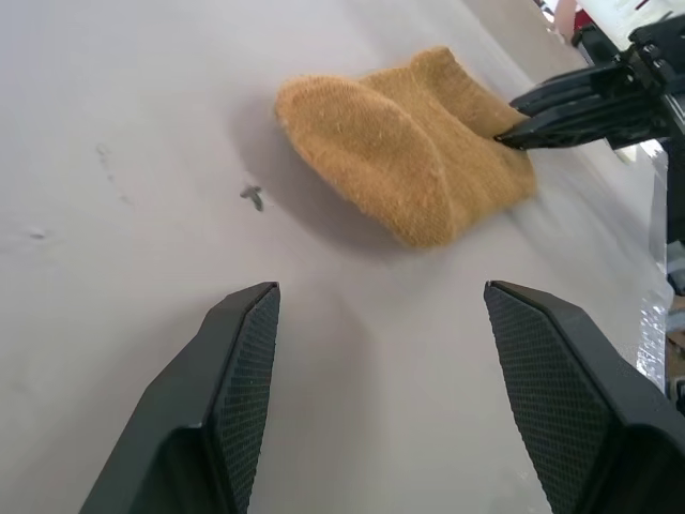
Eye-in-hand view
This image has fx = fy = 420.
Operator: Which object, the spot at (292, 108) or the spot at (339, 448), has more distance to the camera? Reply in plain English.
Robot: Depth comparison of the spot at (292, 108) and the spot at (339, 448): the farther is the spot at (292, 108).
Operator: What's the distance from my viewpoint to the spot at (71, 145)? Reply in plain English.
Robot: The spot at (71, 145) lies at roughly 9.5 centimetres from the camera.
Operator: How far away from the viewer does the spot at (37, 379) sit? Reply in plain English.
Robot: From where the picture was taken, the spot at (37, 379) is about 7.3 centimetres away.
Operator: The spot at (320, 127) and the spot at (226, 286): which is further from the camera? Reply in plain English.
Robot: Looking at the spot at (320, 127) and the spot at (226, 286), the one further back is the spot at (320, 127).
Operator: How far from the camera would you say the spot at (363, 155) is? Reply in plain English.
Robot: The range from the camera to the spot at (363, 155) is 13.0 centimetres.
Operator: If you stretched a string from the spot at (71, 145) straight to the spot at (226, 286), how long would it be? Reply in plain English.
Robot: Measured in 3D, the distance from the spot at (71, 145) to the spot at (226, 286) is 4.8 centimetres.
